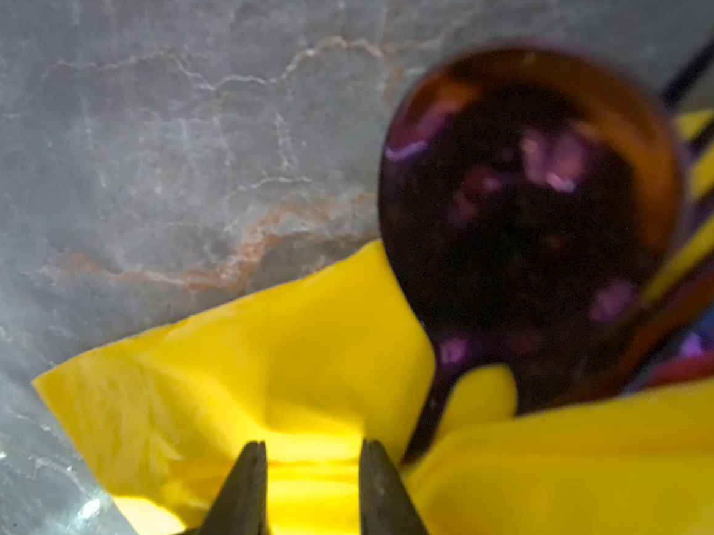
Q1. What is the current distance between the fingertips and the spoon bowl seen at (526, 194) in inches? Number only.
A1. 2.8

